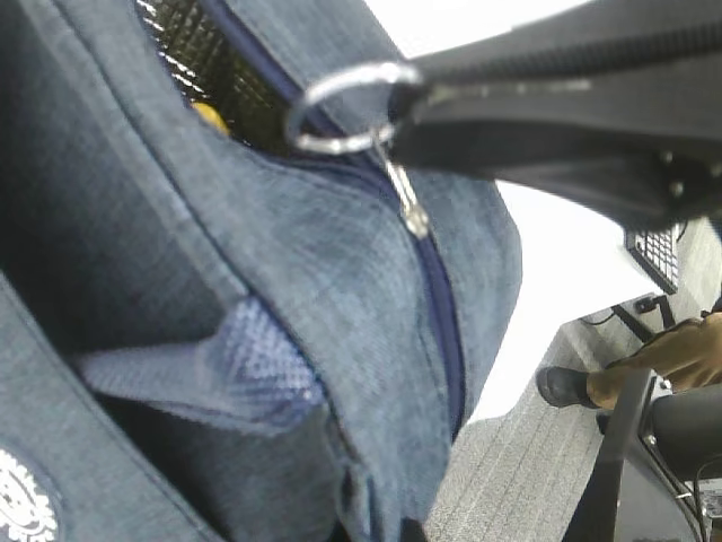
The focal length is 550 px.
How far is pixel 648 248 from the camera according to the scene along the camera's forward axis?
950 millimetres

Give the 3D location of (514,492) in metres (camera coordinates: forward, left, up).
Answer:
(1.311, -0.361, -0.564)

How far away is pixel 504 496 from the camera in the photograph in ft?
4.23

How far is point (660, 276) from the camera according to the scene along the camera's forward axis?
3.058ft

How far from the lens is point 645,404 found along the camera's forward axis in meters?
0.39

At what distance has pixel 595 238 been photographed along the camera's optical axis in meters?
0.62

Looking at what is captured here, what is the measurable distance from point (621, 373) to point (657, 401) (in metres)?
1.14

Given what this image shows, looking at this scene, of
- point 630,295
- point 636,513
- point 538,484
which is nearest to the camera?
point 636,513

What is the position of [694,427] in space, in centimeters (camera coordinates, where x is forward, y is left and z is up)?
(35.6, -21.2, -11.1)

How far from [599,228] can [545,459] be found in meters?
0.97

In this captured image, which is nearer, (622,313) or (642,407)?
(642,407)

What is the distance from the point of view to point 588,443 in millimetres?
1535

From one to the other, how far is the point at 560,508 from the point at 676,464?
1164 millimetres

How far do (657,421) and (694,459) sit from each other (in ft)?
0.10

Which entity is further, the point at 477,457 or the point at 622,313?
the point at 622,313

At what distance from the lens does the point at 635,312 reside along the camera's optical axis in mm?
1864

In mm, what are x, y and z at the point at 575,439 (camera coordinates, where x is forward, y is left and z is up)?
(1513, -581, -507)

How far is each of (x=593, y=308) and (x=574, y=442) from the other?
2.073 ft

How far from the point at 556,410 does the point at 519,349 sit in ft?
3.84

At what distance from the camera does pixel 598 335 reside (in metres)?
1.70

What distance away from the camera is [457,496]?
3.978 feet

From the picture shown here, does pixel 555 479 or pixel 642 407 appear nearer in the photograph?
pixel 642 407

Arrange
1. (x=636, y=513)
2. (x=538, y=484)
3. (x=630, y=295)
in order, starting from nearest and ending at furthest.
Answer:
1. (x=636, y=513)
2. (x=630, y=295)
3. (x=538, y=484)
